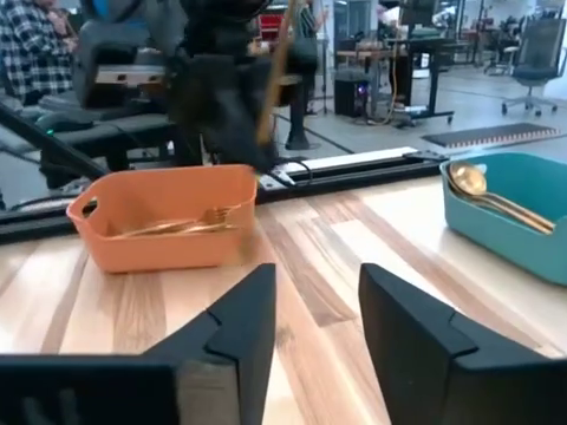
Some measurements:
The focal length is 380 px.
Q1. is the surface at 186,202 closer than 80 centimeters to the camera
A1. Yep

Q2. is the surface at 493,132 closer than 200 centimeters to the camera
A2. Nope

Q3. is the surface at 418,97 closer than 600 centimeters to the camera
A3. Yep

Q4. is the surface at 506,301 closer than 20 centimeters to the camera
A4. Nope

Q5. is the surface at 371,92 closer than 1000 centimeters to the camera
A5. Yep

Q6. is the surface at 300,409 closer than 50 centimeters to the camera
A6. Yep

